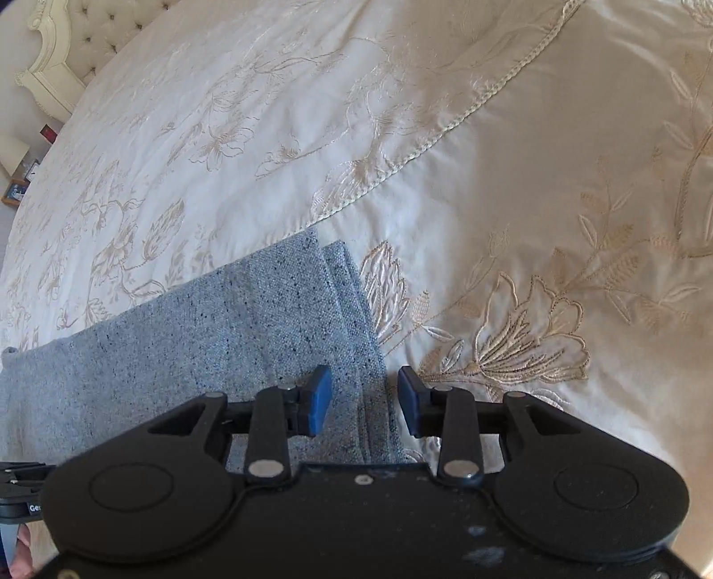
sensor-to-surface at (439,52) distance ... 205 mm
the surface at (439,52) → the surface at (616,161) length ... 173 mm
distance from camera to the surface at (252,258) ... 188 mm
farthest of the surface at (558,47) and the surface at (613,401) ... the surface at (558,47)
